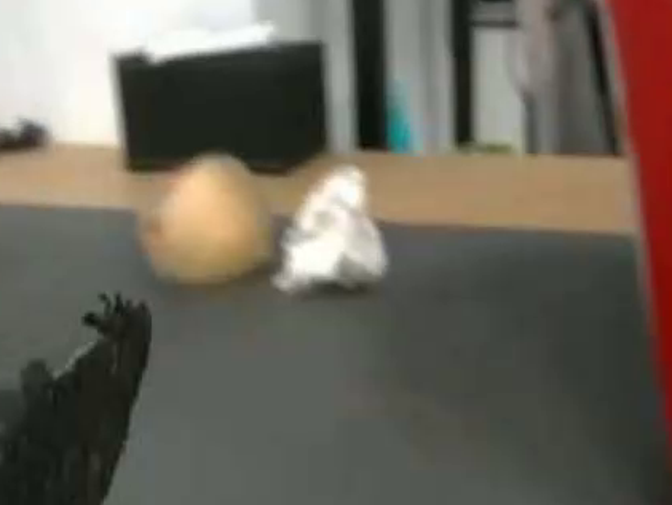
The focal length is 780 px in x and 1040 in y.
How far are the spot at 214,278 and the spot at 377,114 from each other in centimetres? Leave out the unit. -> 62.4
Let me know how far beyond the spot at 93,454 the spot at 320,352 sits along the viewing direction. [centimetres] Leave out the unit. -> 32.7
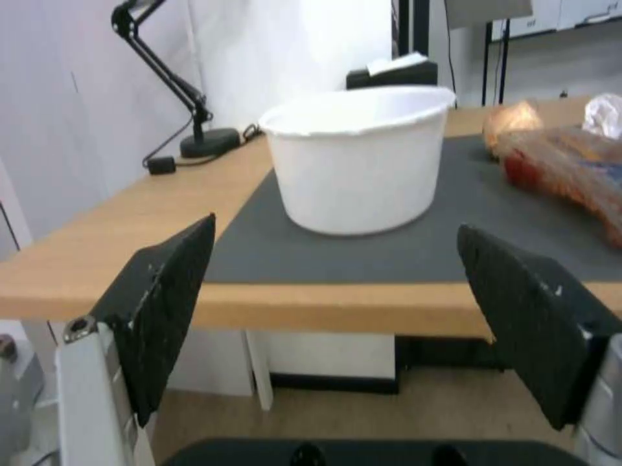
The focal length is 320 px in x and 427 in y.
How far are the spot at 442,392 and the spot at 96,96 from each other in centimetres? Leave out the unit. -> 138.5
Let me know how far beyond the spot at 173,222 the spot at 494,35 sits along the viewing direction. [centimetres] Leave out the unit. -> 199.6
